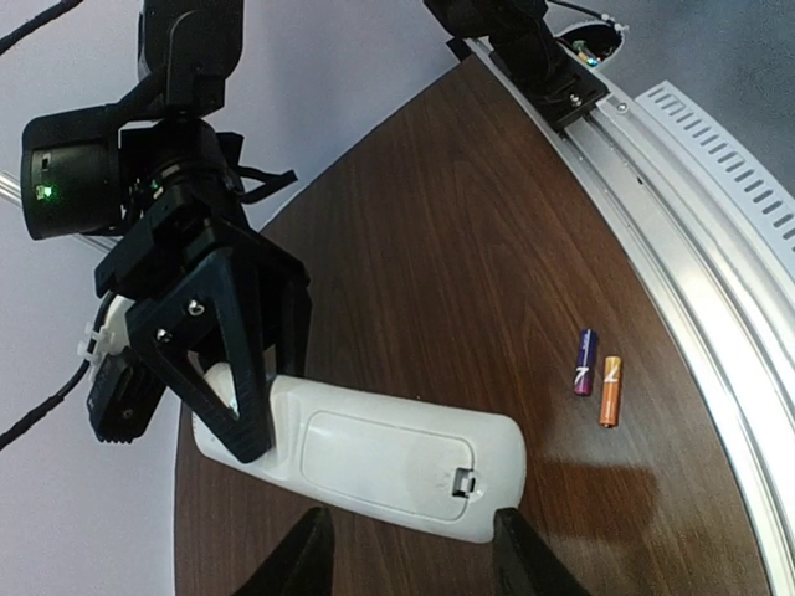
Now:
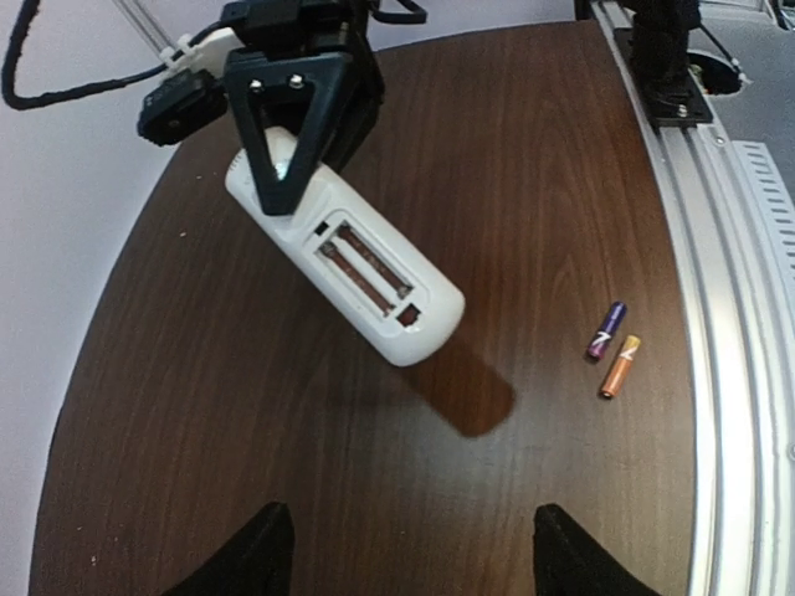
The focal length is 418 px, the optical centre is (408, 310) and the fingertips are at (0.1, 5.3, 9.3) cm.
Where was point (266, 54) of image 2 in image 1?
[153, 296]
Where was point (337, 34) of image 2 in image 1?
[203, 234]
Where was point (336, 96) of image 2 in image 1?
[238, 299]
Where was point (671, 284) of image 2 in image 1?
[631, 282]
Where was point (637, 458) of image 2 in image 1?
[661, 472]
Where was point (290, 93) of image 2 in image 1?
[199, 322]
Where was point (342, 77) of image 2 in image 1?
[232, 276]
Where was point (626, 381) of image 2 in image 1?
[622, 402]
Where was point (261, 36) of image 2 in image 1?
[138, 282]
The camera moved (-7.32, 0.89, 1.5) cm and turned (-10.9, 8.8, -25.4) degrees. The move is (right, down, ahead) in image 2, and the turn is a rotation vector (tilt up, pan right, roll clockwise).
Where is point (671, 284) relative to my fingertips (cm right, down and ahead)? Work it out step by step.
Same point in image 1: (631, 282)
Lens distortion: too large to triangulate
Depth ≈ 26.2 cm
Right of the camera ≈ 19.1 cm
Down from the camera ≈ -1.9 cm
From the fingertips = (right, down, depth) − fingertips = (19.1, -1.9, 26.2) − (0.1, 5.3, 9.3) = (19.0, -7.2, 16.9) cm
Would closing now pinch that exact spot? no
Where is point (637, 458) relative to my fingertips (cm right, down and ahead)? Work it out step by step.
Same point in image 1: (661, 472)
Lens distortion: too large to triangulate
Depth ≈ 22.1 cm
Right of the camera ≈ 14.2 cm
Down from the camera ≈ 9.1 cm
From the fingertips = (right, down, depth) − fingertips = (14.2, 9.1, 22.1) − (0.1, 5.3, 9.3) = (14.1, 3.8, 12.8) cm
Would closing now pinch that exact spot? no
